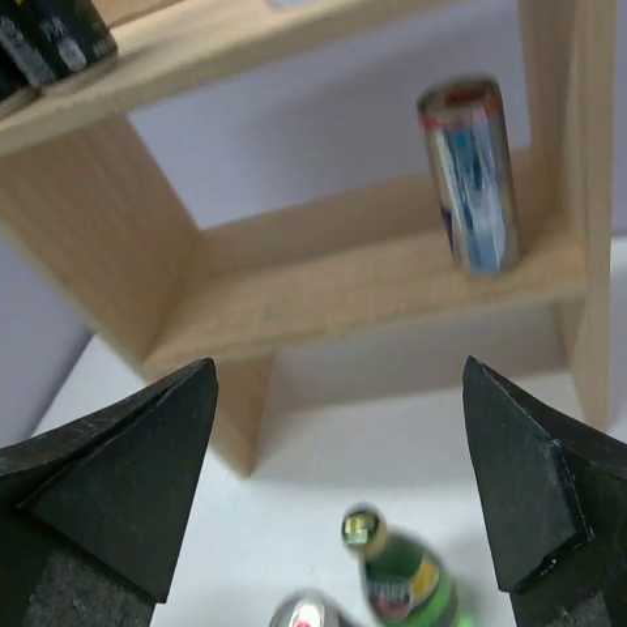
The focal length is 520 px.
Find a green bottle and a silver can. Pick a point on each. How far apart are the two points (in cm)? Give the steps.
Green bottle: at (410, 588), depth ≈ 34.3 cm
Silver can: at (463, 111), depth ≈ 30.7 cm
Difference in the image plane ≈ 30.7 cm
Depth difference = 34.3 - 30.7 = 3.6 cm
Distance = sqrt(difference in the image plane^2 + depth difference^2) = sqrt(30.7^2 + 3.6^2) = 30.9 cm
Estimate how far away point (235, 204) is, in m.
0.694
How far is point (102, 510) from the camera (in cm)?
8.5
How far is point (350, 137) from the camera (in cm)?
60.3
